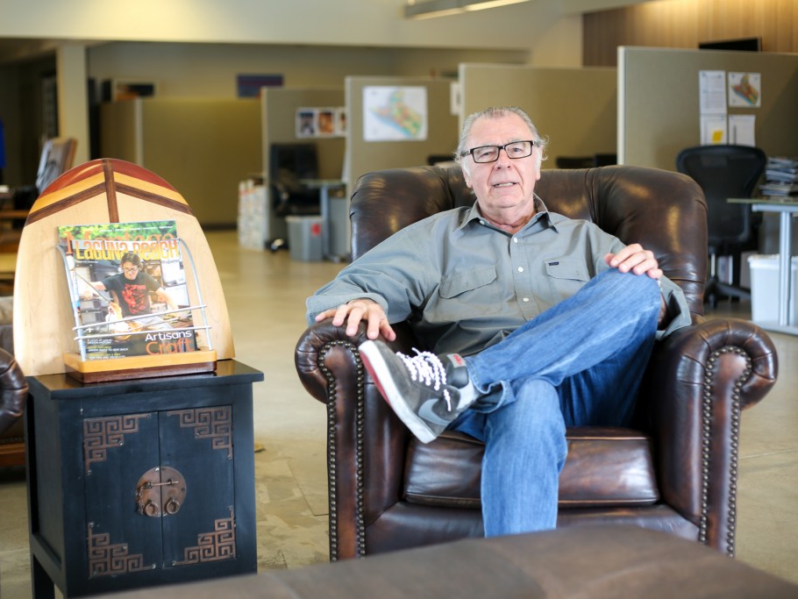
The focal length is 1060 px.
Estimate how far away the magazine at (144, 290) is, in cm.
203.7
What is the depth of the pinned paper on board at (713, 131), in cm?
745.3
